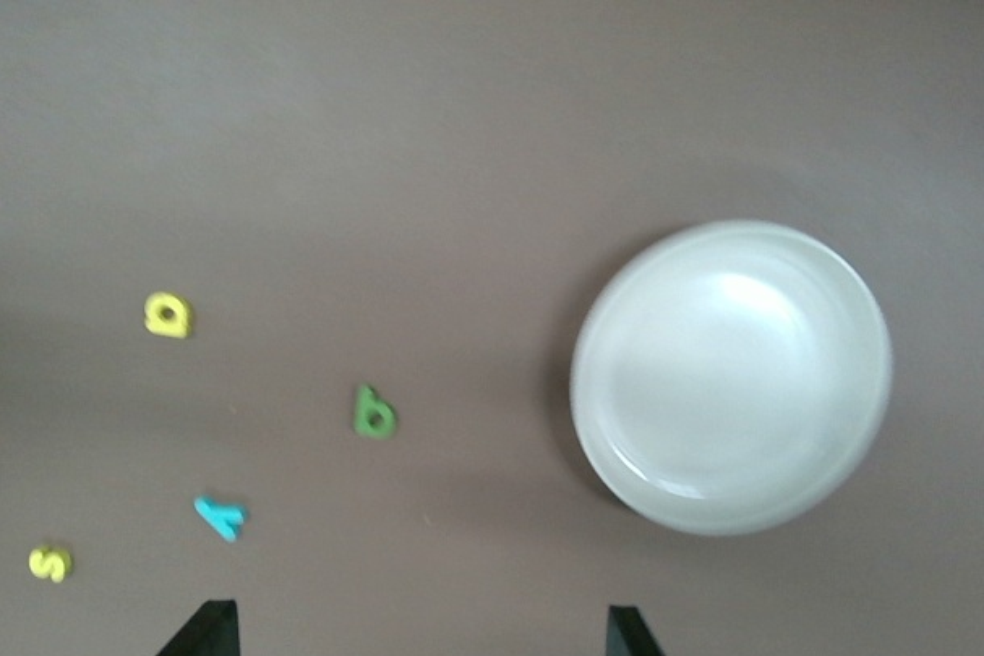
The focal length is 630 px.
Measured left/right from the fingertips, the plate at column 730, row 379 sits 18.4 cm to the right.
By my estimate, the plate is 40.9 cm from the camera.
In the gripper frame, the vertical correction needed to align with the plate is 3.8 cm up.
